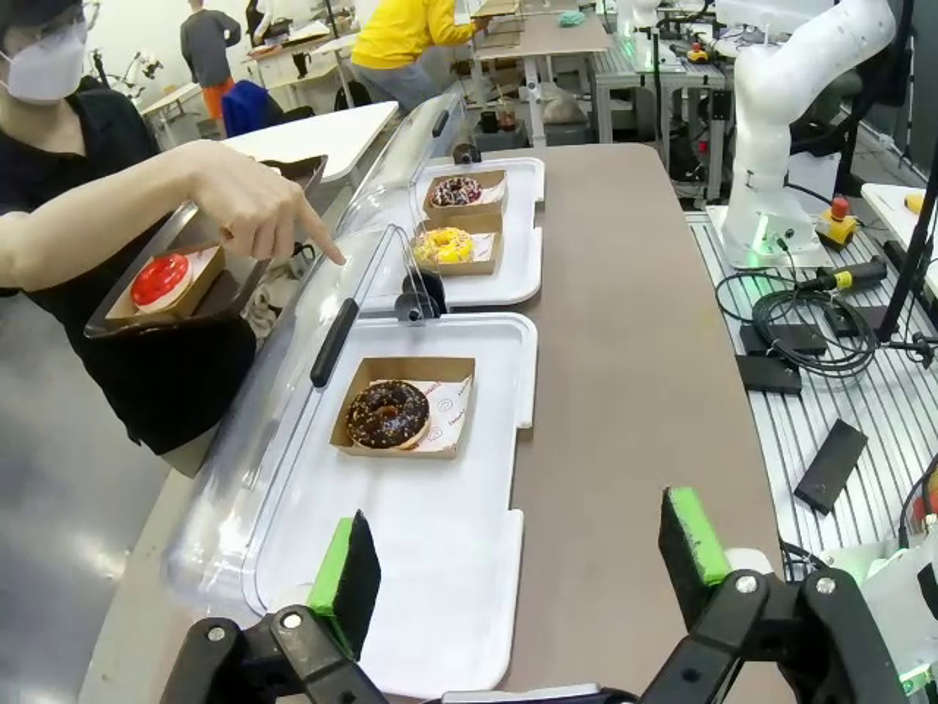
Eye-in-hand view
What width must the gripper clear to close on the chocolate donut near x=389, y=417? It's about 9.0 cm across.
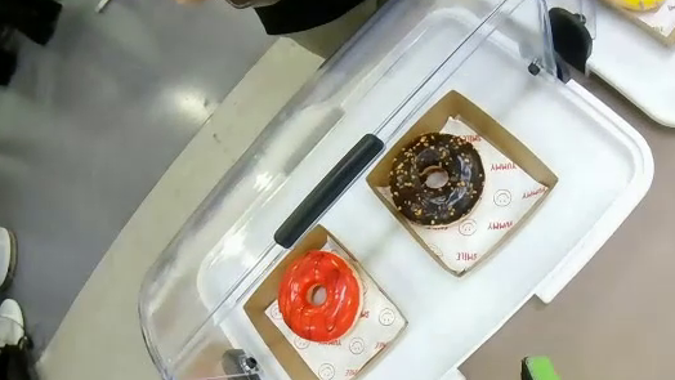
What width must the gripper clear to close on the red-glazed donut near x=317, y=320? It's about 8.6 cm across.
